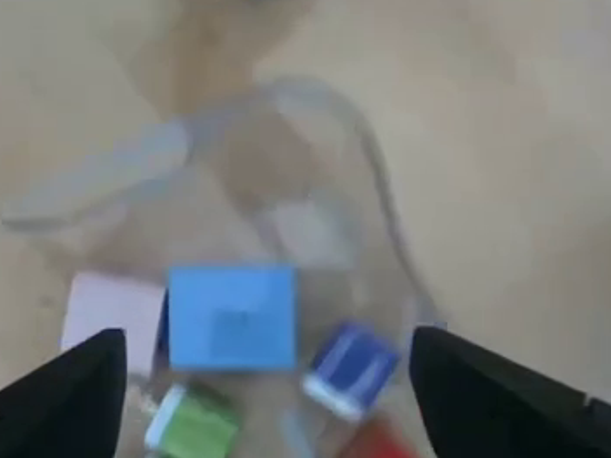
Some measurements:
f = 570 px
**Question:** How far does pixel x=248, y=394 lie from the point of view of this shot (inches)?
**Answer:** 10.4

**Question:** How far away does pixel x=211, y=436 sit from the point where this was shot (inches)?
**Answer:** 9.2

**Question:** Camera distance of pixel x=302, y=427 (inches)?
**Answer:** 10.3

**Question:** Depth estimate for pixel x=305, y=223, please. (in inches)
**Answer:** 10.8

